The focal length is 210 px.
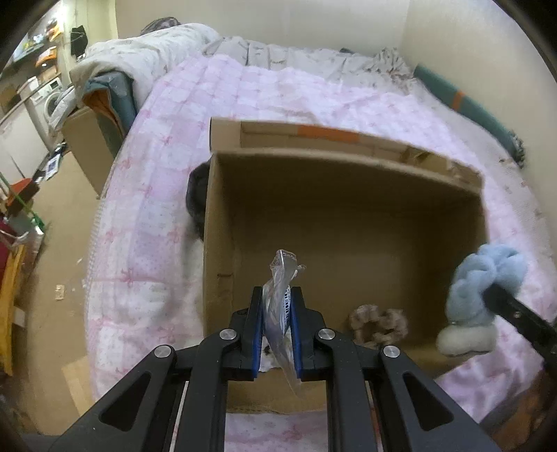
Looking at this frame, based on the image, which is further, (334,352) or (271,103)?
(271,103)

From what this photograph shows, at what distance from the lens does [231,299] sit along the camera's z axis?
0.21m

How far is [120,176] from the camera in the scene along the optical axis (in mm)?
280

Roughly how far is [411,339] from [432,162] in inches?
9.88

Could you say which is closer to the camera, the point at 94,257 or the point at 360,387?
the point at 360,387

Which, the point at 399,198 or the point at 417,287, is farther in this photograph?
the point at 417,287

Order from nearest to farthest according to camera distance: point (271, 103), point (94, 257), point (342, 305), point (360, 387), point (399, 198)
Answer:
point (360, 387)
point (399, 198)
point (342, 305)
point (94, 257)
point (271, 103)

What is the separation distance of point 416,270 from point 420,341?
98mm

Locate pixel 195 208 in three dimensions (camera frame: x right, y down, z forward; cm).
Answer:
(-9.9, -3.5, 25.0)

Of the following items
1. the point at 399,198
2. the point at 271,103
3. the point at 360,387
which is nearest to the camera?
the point at 360,387

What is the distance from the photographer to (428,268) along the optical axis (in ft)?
0.78

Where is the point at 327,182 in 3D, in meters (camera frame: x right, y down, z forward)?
(0.043, -0.046, 0.174)

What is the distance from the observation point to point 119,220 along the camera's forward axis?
252 mm

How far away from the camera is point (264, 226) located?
0.23 metres

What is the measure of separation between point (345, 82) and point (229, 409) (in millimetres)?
984

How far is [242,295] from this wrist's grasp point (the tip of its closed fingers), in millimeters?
97

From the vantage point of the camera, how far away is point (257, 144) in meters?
0.29

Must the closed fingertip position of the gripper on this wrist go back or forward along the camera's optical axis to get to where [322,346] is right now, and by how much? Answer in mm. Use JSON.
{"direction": "back", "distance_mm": 63}

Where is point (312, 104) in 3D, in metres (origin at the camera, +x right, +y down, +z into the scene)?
(0.090, -0.327, 0.452)

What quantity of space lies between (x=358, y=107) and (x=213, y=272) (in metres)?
0.62

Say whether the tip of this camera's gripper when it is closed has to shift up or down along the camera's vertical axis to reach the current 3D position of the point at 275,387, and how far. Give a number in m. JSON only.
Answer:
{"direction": "down", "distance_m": 0.090}

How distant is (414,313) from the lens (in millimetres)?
221

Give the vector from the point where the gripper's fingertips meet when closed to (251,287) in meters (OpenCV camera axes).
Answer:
(-0.025, 0.018, 0.088)

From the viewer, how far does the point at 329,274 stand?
227mm

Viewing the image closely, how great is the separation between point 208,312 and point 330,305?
0.14 meters

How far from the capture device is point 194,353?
6.4 cm

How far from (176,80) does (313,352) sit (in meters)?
0.61
